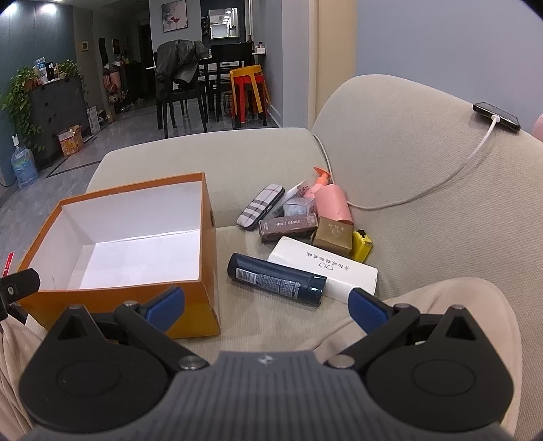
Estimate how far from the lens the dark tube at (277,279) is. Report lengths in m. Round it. I'd estimate 0.34 m.
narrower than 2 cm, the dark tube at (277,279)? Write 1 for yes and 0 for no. 0
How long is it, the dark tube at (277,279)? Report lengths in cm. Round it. It measures roughly 14 cm.
